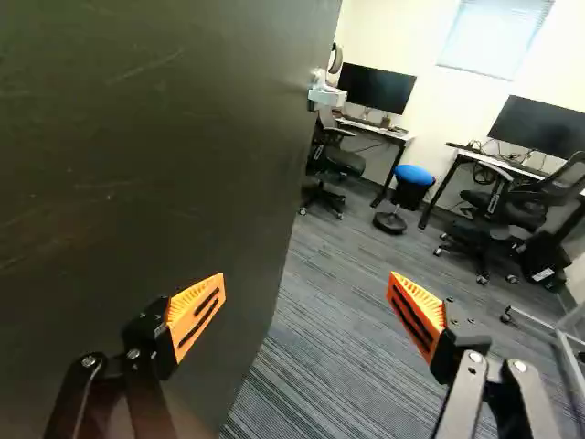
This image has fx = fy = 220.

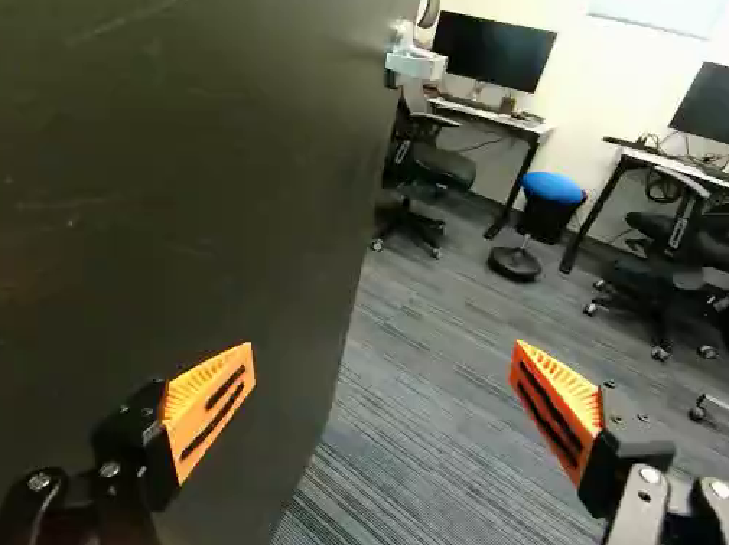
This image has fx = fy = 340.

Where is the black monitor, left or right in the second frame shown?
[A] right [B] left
A

